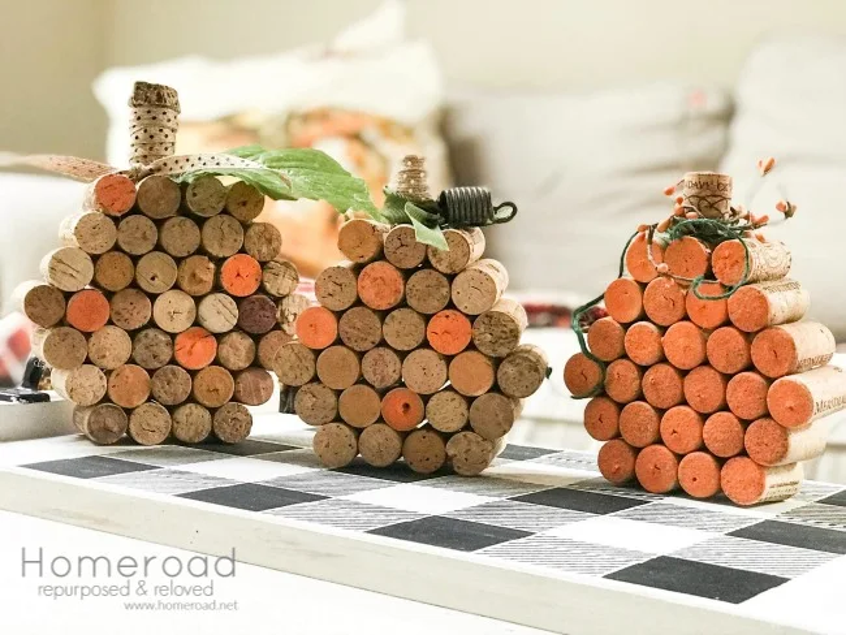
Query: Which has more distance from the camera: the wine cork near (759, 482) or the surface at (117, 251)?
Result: The surface at (117, 251).
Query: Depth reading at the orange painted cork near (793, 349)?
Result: 0.849 m.
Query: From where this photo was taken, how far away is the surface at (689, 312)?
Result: 0.884 m.
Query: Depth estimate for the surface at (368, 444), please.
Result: 0.948 m.
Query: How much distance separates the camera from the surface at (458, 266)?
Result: 0.926 m.
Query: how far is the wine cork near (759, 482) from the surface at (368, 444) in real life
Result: 0.213 m.
